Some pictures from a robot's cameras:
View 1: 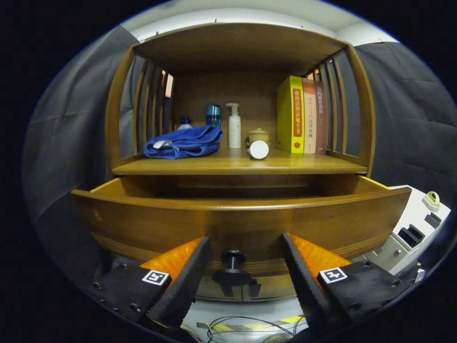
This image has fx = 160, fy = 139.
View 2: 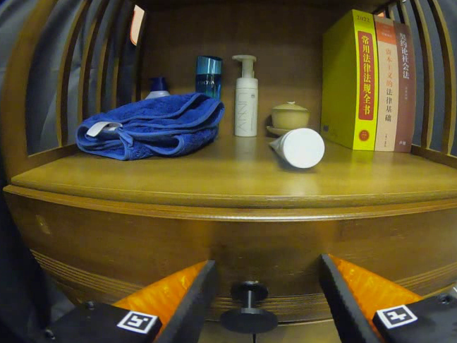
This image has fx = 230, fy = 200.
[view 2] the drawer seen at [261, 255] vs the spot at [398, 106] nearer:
drawer seen at [261, 255]
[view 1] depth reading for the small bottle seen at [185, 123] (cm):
54.9
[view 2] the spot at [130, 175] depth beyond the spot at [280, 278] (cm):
4.2
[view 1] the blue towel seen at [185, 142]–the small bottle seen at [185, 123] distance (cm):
24.3
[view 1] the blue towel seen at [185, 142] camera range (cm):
35.2
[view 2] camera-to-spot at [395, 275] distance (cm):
13.8
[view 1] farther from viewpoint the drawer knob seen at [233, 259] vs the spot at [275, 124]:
spot at [275, 124]
